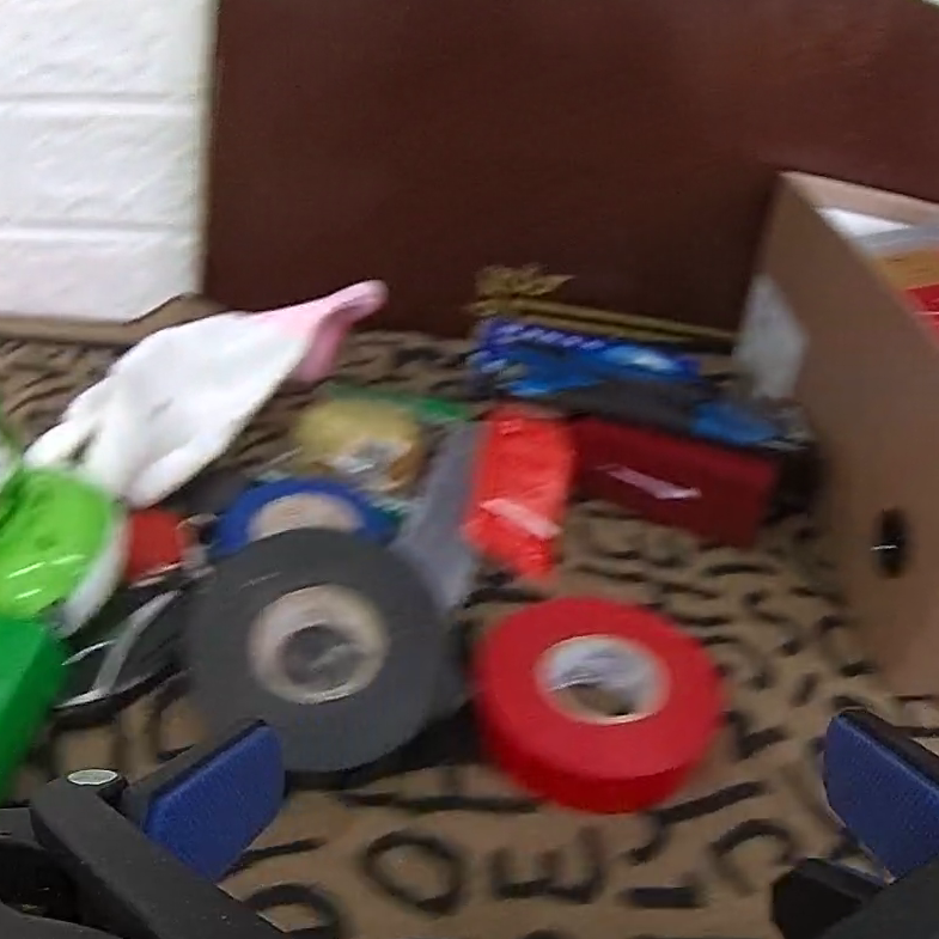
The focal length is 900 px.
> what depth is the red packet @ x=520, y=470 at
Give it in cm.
35.6 centimeters
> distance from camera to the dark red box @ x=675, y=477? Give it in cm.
36.2 centimeters
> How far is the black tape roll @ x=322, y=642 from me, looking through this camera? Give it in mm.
254 millimeters
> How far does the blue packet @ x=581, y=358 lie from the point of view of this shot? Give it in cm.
40.8 centimeters
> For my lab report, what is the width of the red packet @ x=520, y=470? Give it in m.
0.038 meters
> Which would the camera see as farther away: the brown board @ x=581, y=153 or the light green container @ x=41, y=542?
The brown board
